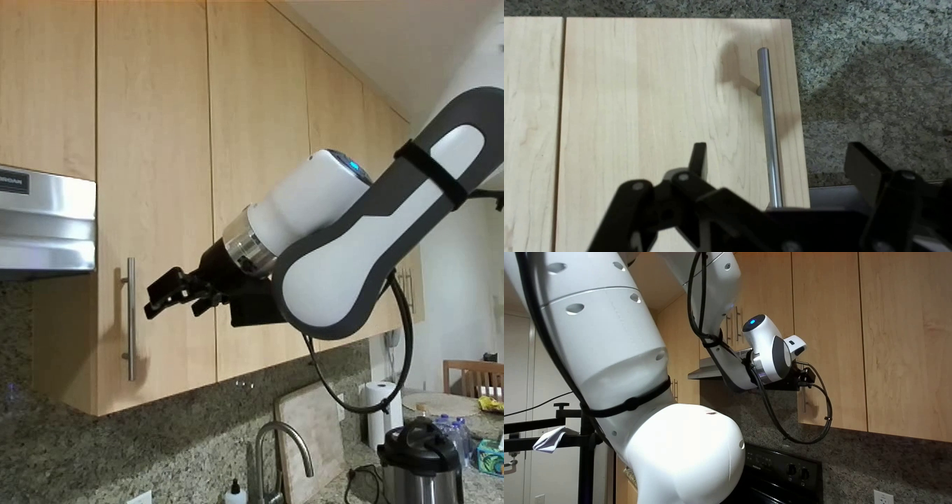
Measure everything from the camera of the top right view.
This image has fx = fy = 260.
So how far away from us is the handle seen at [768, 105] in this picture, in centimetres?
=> 24.1 centimetres
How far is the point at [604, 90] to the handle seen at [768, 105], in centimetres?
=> 16.9 centimetres
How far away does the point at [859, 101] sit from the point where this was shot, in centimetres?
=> 59.8 centimetres
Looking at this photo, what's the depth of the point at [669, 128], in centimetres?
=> 26.7 centimetres
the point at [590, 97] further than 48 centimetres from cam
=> no
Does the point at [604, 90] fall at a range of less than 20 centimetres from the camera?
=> no
